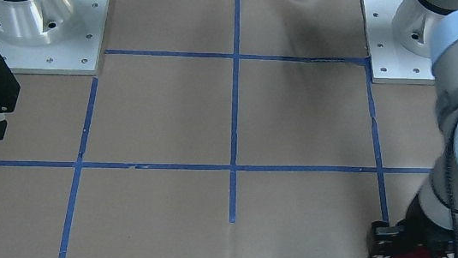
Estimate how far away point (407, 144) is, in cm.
101.1
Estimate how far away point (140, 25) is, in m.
1.118
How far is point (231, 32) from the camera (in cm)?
111.7
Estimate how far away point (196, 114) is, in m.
1.026
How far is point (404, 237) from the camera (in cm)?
71.7
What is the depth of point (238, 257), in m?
0.893
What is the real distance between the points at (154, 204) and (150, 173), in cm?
5.7
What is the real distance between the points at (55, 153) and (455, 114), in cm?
66.3
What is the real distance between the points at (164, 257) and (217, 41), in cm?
44.6
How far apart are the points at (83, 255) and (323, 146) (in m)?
0.421
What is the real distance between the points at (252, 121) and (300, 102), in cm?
9.3
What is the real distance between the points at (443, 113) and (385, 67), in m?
0.522
